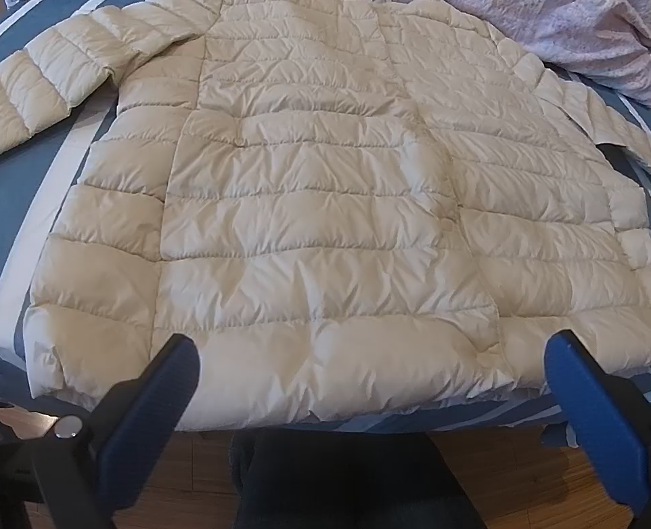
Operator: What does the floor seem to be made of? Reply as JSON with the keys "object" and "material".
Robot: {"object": "floor", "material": "wood or wood-look planks"}
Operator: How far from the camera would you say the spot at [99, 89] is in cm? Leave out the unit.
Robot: 34.2
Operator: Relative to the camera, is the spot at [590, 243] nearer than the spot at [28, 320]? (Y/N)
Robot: N
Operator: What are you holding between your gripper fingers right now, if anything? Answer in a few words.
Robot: nothing, the gripper is empty
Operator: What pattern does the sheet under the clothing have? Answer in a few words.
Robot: blue with white stripes
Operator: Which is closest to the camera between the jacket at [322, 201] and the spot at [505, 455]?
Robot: jacket at [322, 201]
